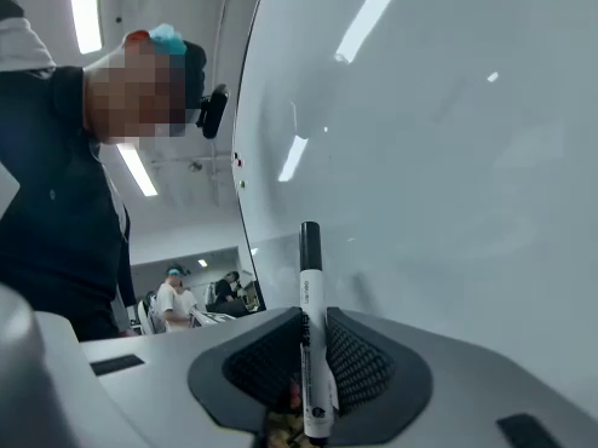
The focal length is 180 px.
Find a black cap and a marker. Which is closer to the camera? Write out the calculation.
Black cap: pixel (311, 233), depth ~ 13.1 cm
Marker: pixel (316, 378), depth ~ 9.4 cm
Depths: 9.4 < 13.1
Answer: marker
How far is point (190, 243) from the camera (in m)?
2.825
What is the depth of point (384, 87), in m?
0.115
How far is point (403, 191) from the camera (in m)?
0.121
